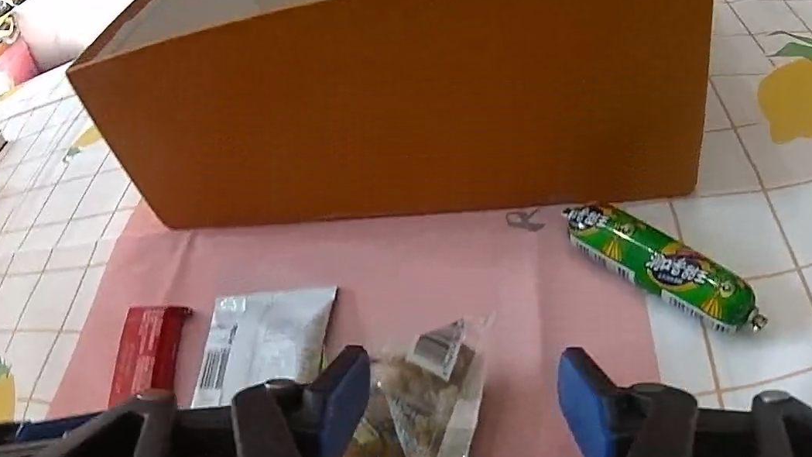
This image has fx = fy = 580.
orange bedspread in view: No.
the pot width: No pot in view.
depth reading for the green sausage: 213 mm.
